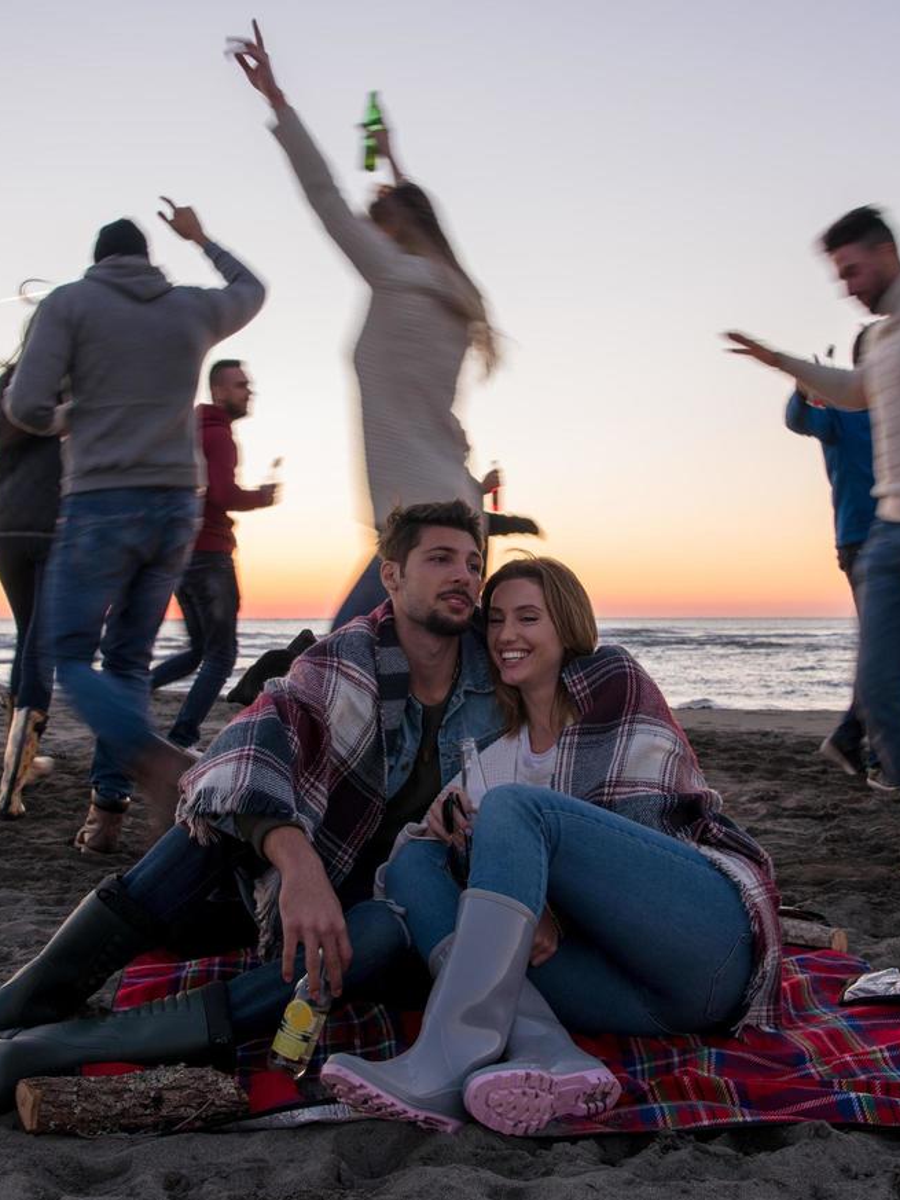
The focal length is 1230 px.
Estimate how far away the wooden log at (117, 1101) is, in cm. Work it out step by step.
Endpoints: (16, 1113), (247, 1093)
True size: about 39.9 cm
Size in pixels = sqrt((247 - 16)^2 + (1113 - 1093)^2) = 232 px
Distance = focal length * true size / size in pixels = 1230 * 39.9 / 232 = 211.5 cm
